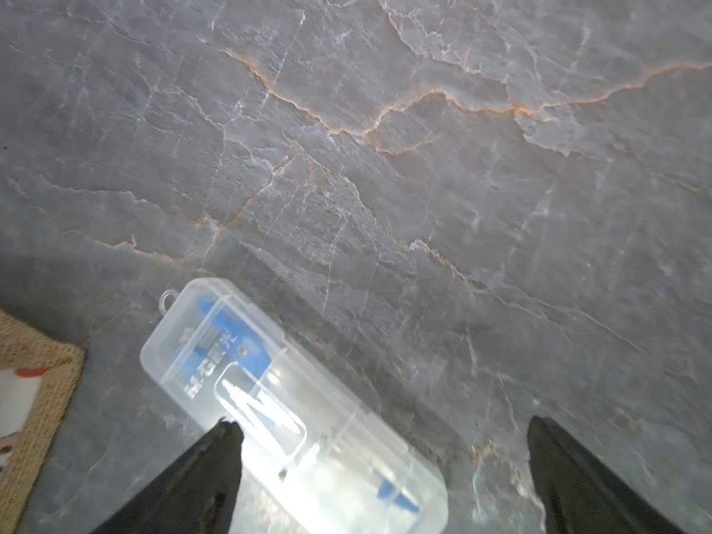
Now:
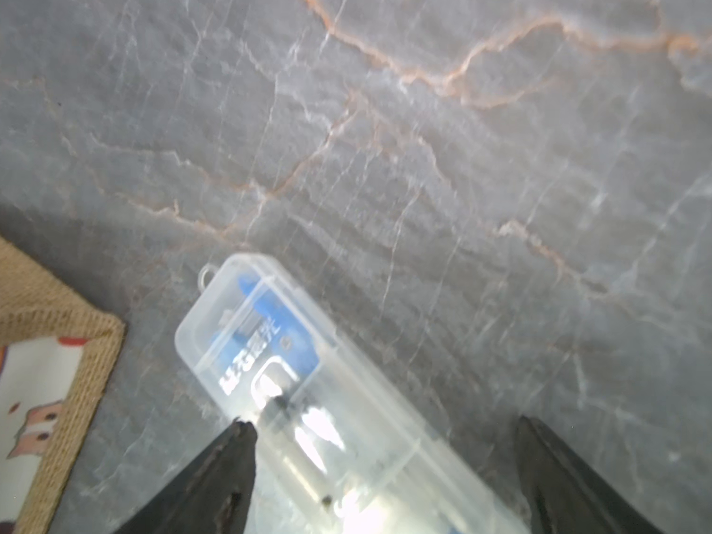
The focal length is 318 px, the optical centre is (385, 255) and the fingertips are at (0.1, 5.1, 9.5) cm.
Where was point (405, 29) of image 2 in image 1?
[331, 92]
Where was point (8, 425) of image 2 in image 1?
out of view
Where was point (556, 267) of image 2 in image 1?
[451, 272]
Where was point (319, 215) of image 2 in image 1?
[266, 241]
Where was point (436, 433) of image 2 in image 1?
[369, 408]
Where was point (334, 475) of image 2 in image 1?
[288, 451]
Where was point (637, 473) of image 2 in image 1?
[514, 417]
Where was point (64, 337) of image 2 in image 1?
[22, 369]
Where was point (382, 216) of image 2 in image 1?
[319, 240]
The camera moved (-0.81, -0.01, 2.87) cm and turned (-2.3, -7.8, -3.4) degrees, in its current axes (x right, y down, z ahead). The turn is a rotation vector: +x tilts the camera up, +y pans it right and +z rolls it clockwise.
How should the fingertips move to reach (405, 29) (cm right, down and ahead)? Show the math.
In image 1: (331, 92)
Lens distortion: small
Corrected for the turn = (331, 92) rotated by (2.3, 7.8, 3.4) degrees = (384, 76)
Disparity in y = 76 − 29 = 47 px
Pixels from centre = 76 − 255 = -179 px
Depth = (focal length × move down − pixels from centre × move ahead) / disparity = (318 × (-0.01) − (-179) × 2.87) / 47 = (-3.18 − (-513.73)) / 47 = 510.55 / 47 = 10.9 cm
Right of the camera ≈ 0.7 cm
Down from the camera ≈ -7.3 cm
From the fingertips = (right, down, depth) − fingertips = (0.7, -7.3, 10.9) − (0.1, 5.1, 9.5) = (0.6, -12.4, 1.4) cm
Between the fingers? no
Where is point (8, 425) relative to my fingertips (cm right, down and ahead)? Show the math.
In image 1: out of view, so can't triangulate
Estimated depth ≈ 12.3 cm
Right of the camera ≈ -14.7 cm
Down from the camera ≈ 6.2 cm
From the fingertips = (right, down, depth) − fingertips = (-14.7, 6.2, 12.3) − (0.1, 5.1, 9.5) = (-14.8, 1.1, 2.8) cm
Between the fingers? no
